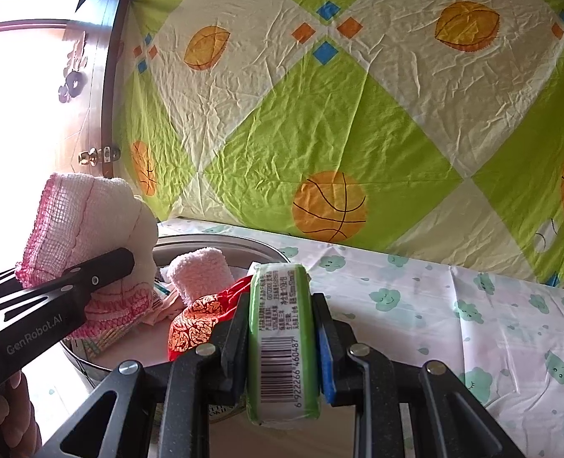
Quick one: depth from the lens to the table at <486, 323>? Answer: 24.1 cm.
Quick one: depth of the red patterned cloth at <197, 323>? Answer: 19.1 cm.
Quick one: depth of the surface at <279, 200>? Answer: 51.9 cm.
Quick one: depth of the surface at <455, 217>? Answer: 38.8 cm.
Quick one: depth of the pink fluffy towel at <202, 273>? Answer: 26.9 cm.
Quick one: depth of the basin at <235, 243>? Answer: 35.7 cm.
